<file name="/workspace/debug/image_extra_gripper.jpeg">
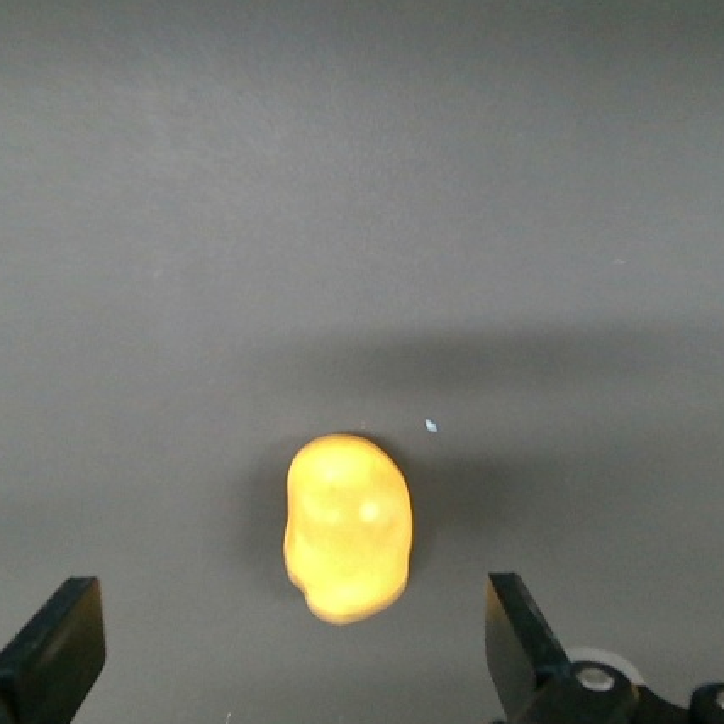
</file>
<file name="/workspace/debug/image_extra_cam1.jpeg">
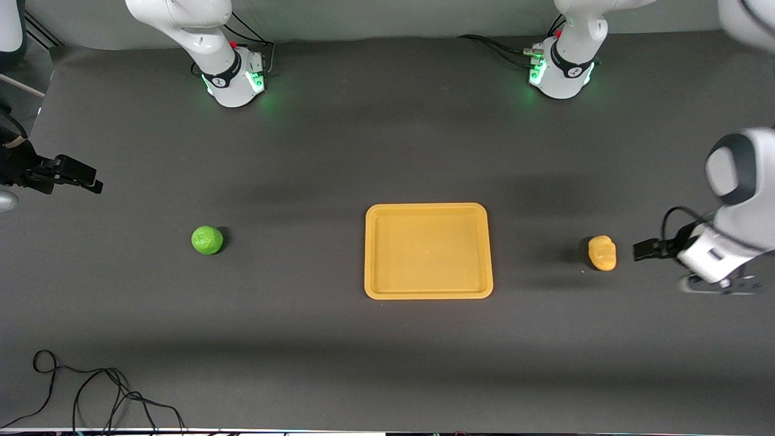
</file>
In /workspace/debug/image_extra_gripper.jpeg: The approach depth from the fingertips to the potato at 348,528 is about 5.5 inches.
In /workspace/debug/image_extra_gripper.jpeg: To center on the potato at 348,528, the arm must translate right.
